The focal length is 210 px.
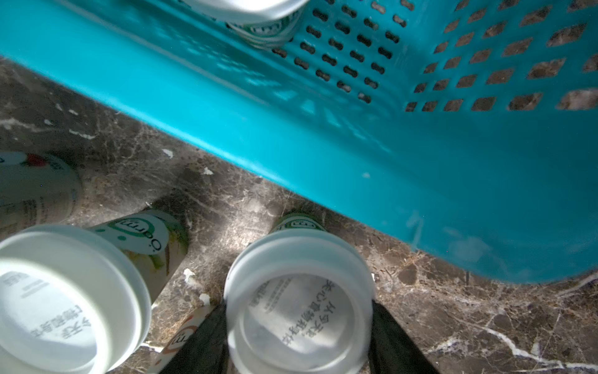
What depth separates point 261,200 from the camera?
0.511ft

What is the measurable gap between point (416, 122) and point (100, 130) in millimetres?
202

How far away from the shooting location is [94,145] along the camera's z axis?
0.477 feet

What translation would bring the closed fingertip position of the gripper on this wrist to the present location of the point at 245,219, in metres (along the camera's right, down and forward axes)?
(-0.038, -0.031, 0.063)

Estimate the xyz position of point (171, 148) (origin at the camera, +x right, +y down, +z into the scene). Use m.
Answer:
(-0.087, -0.028, 0.146)

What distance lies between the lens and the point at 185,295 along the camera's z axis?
0.564ft

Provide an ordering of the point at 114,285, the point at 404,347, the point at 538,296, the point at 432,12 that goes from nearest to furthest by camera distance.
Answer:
1. the point at 404,347
2. the point at 114,285
3. the point at 432,12
4. the point at 538,296

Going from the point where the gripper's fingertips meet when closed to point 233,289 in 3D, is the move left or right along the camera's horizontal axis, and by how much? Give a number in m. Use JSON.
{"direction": "left", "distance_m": 0.026}

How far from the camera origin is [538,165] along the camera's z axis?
6.1cm

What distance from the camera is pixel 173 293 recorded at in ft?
0.56

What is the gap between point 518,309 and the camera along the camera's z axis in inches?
7.06

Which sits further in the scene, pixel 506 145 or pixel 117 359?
pixel 117 359

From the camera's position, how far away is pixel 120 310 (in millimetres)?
88

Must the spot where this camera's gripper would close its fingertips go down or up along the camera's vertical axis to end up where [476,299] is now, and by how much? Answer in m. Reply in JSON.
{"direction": "down", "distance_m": 0.034}

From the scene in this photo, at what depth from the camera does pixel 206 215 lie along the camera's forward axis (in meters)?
0.16

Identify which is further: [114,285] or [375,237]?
[375,237]

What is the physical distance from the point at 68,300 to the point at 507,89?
201mm

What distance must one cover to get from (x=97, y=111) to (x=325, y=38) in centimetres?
15.7

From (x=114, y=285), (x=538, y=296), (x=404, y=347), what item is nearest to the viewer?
(x=404, y=347)

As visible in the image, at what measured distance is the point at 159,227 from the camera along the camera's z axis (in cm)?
13.7

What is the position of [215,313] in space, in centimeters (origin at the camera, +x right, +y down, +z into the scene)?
(-3.2, 4.5, 8.4)

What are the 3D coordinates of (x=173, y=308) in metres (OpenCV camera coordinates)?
(-0.102, 0.090, 0.174)

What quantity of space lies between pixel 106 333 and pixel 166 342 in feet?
0.41

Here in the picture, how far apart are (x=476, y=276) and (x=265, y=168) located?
8.38 inches

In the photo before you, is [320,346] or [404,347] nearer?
[404,347]

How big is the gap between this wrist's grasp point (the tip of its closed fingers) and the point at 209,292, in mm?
108

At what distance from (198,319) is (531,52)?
8.85 inches
